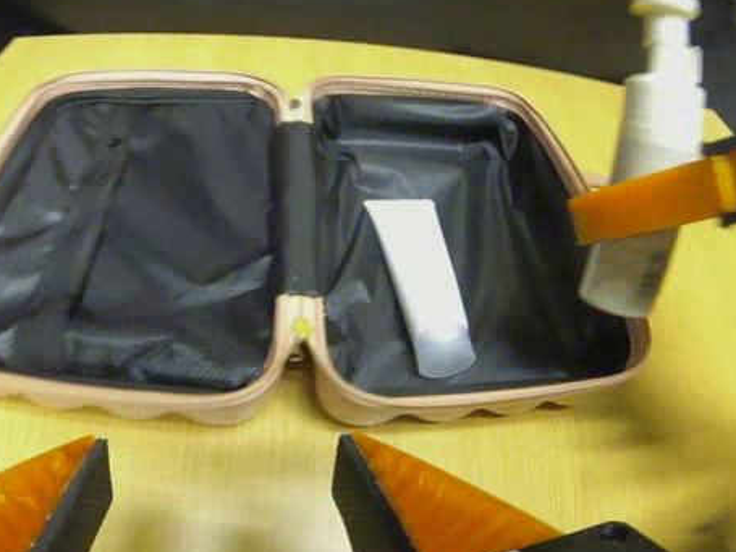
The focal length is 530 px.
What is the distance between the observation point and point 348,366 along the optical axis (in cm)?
29.8

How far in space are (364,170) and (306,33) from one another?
0.866 ft

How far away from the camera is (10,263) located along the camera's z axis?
0.239 meters

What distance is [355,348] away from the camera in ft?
1.009

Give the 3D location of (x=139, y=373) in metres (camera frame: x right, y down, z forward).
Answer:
(-0.107, 0.056, 0.226)

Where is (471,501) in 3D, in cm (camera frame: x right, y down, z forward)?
(2.9, 6.3, 11.5)

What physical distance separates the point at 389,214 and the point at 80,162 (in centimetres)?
22.6

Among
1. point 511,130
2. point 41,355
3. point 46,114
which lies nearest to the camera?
point 41,355

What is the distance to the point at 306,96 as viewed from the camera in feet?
1.196

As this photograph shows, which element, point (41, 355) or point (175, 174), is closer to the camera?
point (41, 355)

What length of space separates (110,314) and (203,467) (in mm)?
106

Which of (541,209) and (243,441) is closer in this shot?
(243,441)

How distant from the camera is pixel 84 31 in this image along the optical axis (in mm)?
464

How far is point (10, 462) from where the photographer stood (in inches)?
8.43

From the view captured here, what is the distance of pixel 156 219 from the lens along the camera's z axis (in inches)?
11.43

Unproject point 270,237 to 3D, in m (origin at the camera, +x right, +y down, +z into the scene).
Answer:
(-0.056, -0.026, 0.294)

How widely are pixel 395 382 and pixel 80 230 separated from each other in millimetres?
216

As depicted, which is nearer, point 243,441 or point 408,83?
point 243,441

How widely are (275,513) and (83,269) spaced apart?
187 millimetres

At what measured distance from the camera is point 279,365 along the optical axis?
0.235m

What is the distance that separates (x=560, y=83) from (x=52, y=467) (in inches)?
27.43

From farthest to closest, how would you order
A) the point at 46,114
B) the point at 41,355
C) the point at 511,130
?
the point at 511,130 > the point at 46,114 > the point at 41,355

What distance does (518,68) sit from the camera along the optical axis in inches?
23.80
